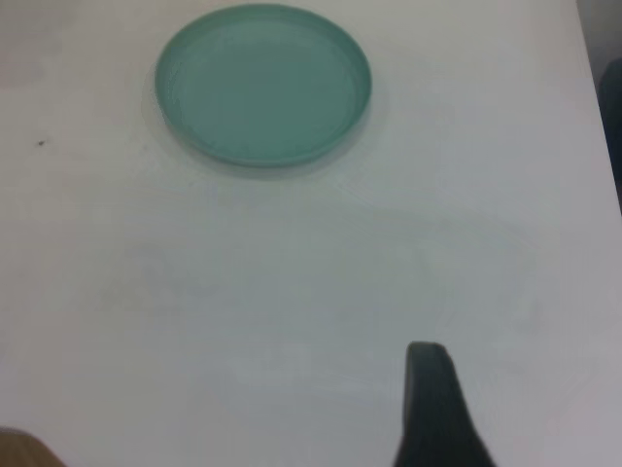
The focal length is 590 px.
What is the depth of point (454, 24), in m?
0.65
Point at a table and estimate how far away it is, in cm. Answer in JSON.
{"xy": [292, 292], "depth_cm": 47.2}
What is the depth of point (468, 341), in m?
0.46
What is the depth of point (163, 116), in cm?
54.0
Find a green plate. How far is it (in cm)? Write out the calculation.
Position in the image: (264, 84)
Edge pixels: (155, 86), (371, 86)
Apparent size = 371 − 155 = 216 px
True size ≈ 20.7 cm
Distance from the camera = focal length × true size / apparent size = 590 × 20.7 / 216 = 56.5 cm
